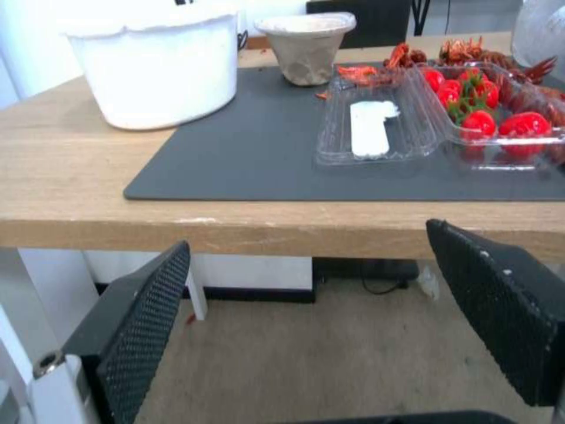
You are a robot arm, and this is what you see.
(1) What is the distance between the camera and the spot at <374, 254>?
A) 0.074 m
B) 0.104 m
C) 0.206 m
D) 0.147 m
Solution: C)
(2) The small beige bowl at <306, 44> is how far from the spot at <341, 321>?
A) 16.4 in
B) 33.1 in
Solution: B)
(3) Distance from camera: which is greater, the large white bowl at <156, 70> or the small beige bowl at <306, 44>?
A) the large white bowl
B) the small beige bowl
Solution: B)
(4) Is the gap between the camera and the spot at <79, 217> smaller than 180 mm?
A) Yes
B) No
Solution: B)
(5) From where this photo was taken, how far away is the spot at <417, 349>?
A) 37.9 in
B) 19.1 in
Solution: A)
